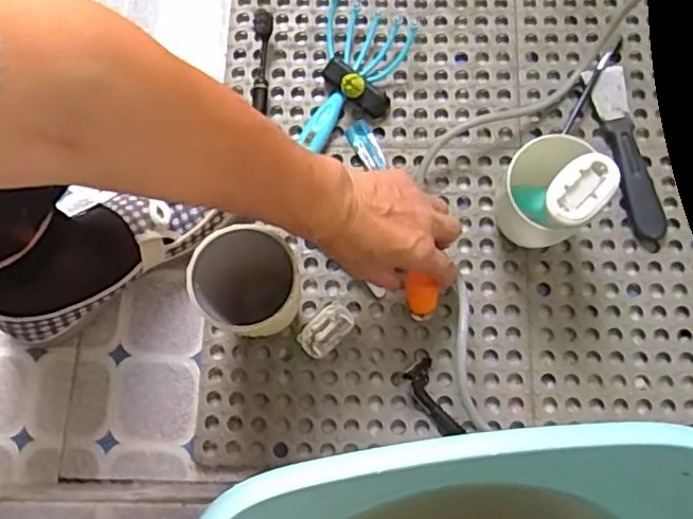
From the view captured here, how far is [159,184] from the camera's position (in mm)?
316

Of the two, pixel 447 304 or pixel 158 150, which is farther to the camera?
pixel 447 304

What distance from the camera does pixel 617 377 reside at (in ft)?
1.818

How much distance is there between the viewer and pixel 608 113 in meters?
0.601

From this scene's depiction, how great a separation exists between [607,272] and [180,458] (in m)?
0.409

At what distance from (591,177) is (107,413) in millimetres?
446

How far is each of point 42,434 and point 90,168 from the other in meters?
0.366

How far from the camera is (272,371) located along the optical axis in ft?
1.840

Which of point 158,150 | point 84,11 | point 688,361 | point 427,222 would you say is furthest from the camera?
point 688,361

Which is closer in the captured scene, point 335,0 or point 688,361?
point 688,361

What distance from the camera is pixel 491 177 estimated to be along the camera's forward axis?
0.603m

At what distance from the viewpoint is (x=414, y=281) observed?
0.548m

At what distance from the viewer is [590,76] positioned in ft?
2.009

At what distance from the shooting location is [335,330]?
21.71 inches

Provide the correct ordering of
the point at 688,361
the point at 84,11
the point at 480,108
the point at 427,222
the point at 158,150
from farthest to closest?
the point at 480,108, the point at 688,361, the point at 427,222, the point at 158,150, the point at 84,11

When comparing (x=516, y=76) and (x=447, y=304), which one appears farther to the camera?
(x=516, y=76)

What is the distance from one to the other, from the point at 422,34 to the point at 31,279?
42.4cm

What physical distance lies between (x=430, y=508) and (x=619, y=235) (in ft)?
1.008

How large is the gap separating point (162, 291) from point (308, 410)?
0.173 m

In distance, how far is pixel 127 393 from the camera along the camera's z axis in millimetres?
569

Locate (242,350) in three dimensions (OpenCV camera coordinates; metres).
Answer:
(-0.092, 0.080, 0.567)

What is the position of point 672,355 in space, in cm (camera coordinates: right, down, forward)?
(28.3, 8.3, 55.9)

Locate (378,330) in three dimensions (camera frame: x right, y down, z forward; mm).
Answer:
(29, 64, 573)
